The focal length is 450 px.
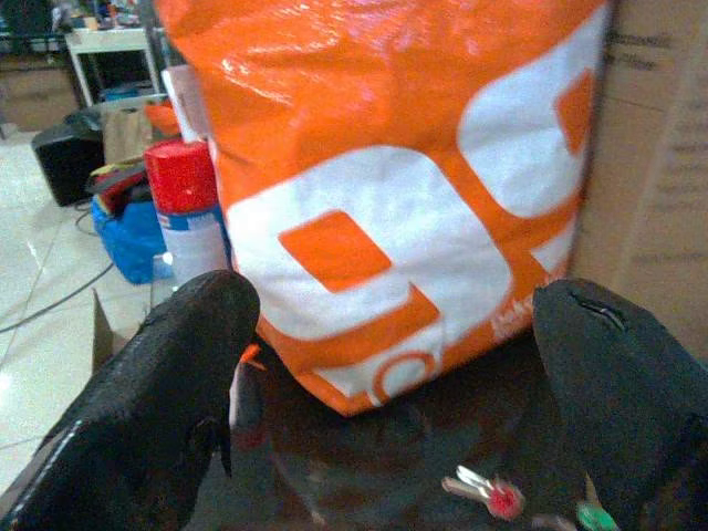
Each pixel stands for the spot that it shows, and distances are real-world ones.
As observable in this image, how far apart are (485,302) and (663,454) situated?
309 mm

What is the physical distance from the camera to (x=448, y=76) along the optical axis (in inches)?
10.54

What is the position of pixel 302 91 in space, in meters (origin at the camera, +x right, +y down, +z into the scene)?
(-0.033, -0.104, 0.264)

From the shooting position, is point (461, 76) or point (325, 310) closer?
point (461, 76)

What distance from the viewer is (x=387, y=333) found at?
0.340m

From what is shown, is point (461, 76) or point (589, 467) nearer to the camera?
point (589, 467)

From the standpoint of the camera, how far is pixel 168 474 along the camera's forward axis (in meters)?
0.064

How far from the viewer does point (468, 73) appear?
0.270 m

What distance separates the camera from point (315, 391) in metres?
0.362

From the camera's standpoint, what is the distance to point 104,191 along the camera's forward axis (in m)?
1.363

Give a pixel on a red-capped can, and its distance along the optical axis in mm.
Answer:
(189, 210), 387 mm

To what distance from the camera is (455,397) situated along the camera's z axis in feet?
1.276

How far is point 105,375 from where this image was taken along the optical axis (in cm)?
6.2

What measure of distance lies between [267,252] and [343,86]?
12.0 cm

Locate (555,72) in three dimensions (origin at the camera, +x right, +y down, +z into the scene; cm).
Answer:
(12.8, -12.7, 28.9)

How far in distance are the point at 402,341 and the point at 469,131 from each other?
0.161 m

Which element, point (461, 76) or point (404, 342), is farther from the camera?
point (404, 342)

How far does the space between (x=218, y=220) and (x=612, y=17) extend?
0.354 meters
